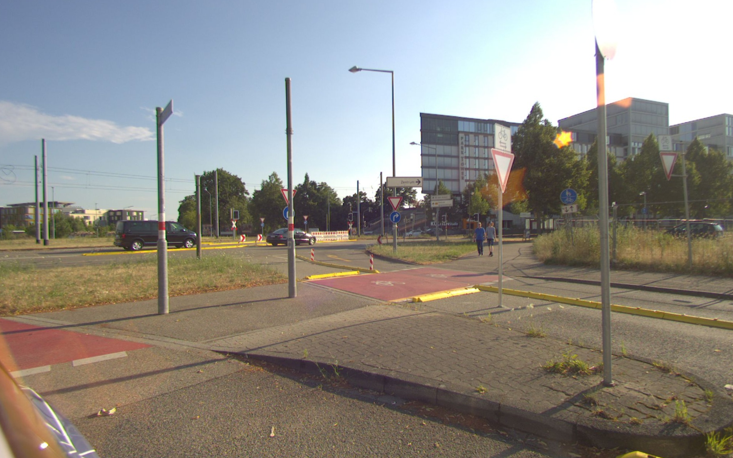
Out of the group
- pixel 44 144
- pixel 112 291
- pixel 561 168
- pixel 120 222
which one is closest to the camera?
pixel 112 291

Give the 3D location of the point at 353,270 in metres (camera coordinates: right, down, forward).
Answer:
(-0.45, 1.44, 13.83)

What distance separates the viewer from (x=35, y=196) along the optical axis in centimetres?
3789

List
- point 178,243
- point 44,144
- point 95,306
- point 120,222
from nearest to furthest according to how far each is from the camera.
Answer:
point 95,306 → point 120,222 → point 178,243 → point 44,144

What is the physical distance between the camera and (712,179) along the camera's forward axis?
55095 millimetres

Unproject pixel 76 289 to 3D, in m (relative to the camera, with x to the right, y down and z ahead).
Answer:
(-6.71, 1.36, 8.82)

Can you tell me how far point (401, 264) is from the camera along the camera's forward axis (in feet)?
54.9

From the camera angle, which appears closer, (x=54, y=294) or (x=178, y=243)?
(x=54, y=294)

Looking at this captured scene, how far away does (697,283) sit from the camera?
8.91 metres

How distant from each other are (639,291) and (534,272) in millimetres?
3552

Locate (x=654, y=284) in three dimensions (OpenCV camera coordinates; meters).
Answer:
(6.76, 1.27, 9.13)

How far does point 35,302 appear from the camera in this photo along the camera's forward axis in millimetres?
7363

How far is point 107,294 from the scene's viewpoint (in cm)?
835

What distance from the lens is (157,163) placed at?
6684 millimetres

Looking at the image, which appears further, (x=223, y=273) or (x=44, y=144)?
(x=44, y=144)

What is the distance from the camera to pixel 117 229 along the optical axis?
2431cm

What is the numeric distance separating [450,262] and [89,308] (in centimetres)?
1359

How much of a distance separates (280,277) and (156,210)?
4516 mm

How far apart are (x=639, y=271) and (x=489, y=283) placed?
466 centimetres

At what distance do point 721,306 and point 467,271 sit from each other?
7.13 metres

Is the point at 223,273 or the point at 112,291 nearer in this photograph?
the point at 112,291

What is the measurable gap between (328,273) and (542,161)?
38.4 metres

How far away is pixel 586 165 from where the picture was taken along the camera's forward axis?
3974 centimetres
